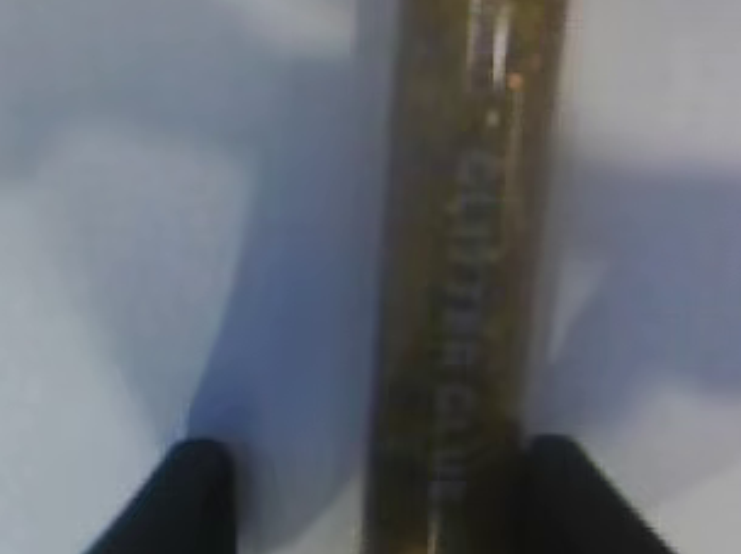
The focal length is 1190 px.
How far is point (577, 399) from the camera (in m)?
0.118
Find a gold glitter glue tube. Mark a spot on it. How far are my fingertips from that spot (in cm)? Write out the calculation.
Where the fingertips would meet: pixel (372, 523), depth: about 12.0 cm
Gold glitter glue tube: pixel (472, 151), depth: about 9.6 cm
Forward = object depth - fingertip depth = 9.6 - 12.0 = -2.4 cm
Right of the fingertips: about 0.8 cm
Down from the fingertips: about -3.6 cm
Straight-line distance = sqrt(forward^2 + right^2 + down^2) = sqrt((-2.4)^2 + 0.8^2 + (-3.6)^2) = 4.4 cm
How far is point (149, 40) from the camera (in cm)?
10.4
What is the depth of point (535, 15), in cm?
9.3
